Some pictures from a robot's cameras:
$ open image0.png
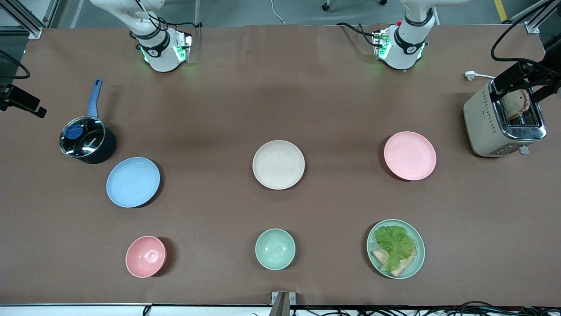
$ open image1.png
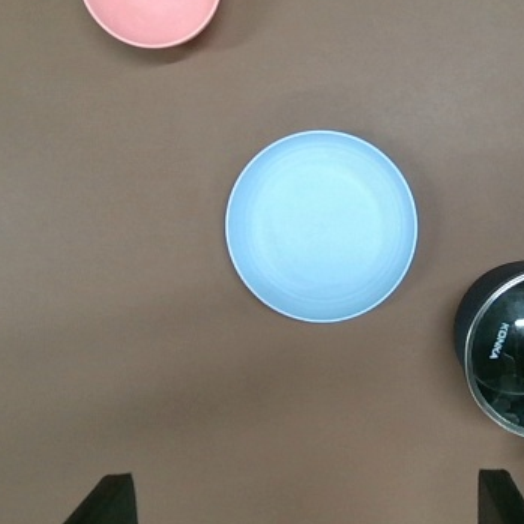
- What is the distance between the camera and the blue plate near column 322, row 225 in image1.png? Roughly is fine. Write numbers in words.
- Sixty-three centimetres
